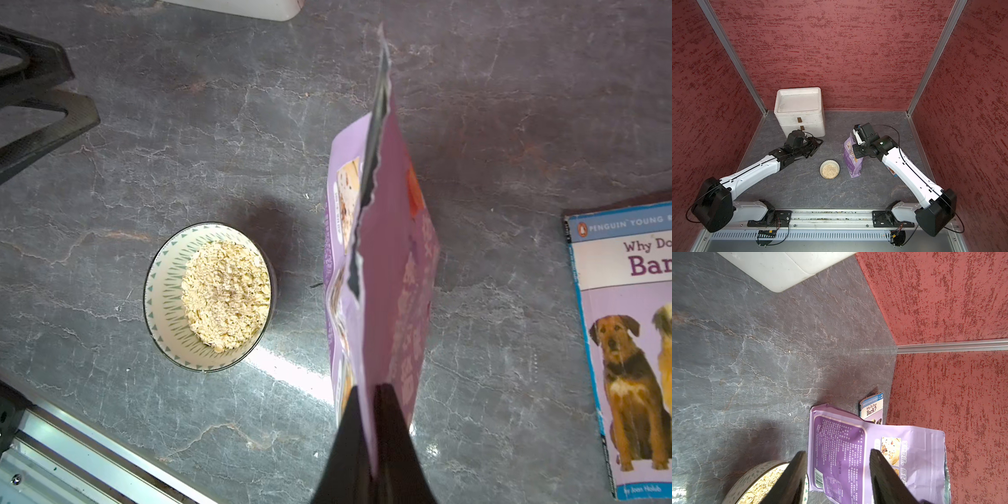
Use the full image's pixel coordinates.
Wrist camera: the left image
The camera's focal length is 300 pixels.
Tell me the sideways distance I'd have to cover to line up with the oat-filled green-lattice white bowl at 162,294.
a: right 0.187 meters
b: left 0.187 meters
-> b
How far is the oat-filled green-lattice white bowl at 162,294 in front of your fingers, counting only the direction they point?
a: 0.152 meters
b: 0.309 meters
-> a
